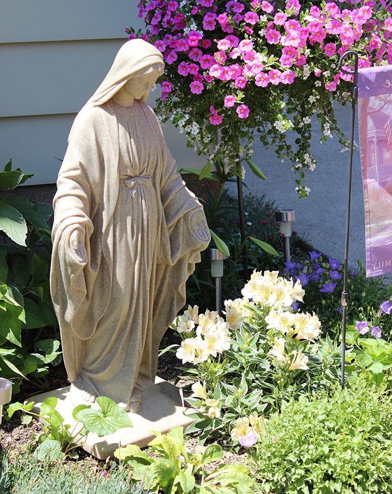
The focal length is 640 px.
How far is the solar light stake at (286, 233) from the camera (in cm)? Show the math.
Edge pixels: (285, 209), (285, 262)
Real size ~ 37.6 cm
Apparent size = 262 - 209 = 53 px
Distance from the camera = focal length * real size / apparent size = 640 * 37.6 / 53 = 454.0 cm
